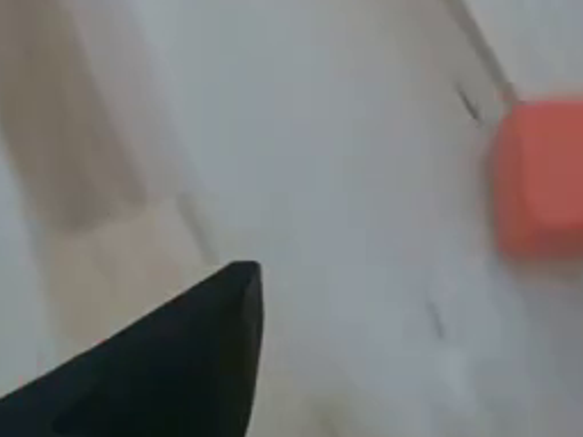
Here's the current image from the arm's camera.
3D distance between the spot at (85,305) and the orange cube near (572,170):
11.7 centimeters.
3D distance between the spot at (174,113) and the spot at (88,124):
2.2 centimeters.
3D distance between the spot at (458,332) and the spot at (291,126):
6.7 centimeters.
